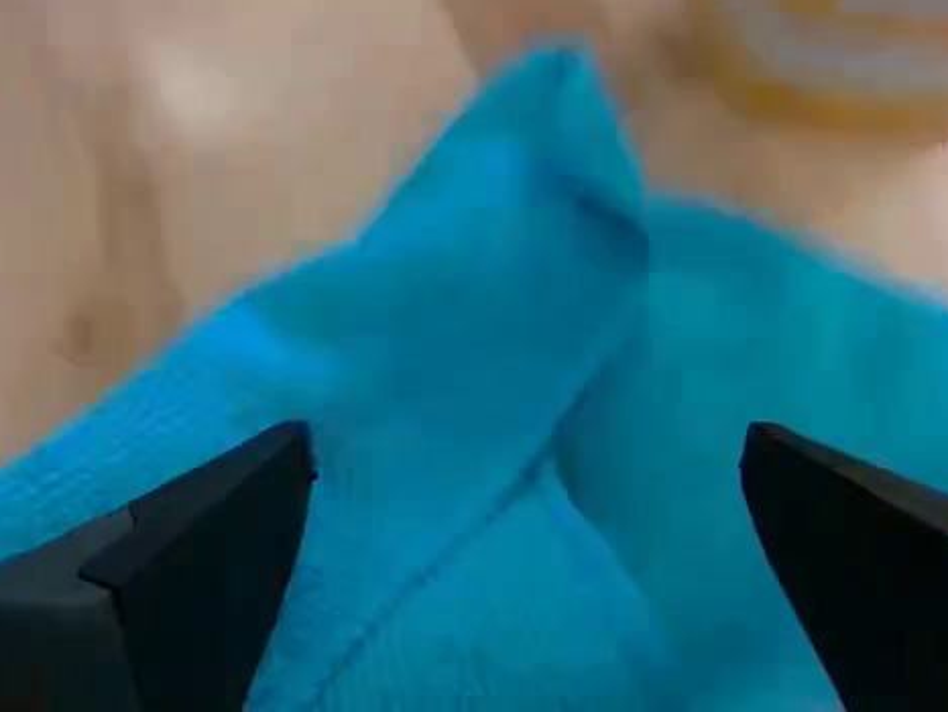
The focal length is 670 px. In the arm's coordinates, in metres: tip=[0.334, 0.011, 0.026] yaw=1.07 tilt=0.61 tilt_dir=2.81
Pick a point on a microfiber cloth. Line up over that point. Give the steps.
Microfiber cloth: at (529, 352)
Where the gripper would land: (550, 471)
Offset right in the image ≈ -0.004 m
Offset up in the image ≈ 0.024 m
Image right, in the arm's axes = (cos(yaw), sin(yaw)) = (cos(1.07), sin(1.07)) = (0.480, 0.877)
Image up, in the arm's axes = (-sin(yaw), cos(yaw)) = (-0.877, 0.480)
Move = offset right × image right + offset up × image up = -0.004 × (0.480, 0.877) + 0.024 × (-0.877, 0.480) = (-0.023, 0.008) m
New position = tip + move = (0.334, 0.011) + (-0.023, 0.008) = (0.311, 0.019) m
Distance to move = √((-0.023)² + 0.008²) = 0.024 m
Lined up before the move (within 0.02 m)? 0.024 ≥ 0.02, so no
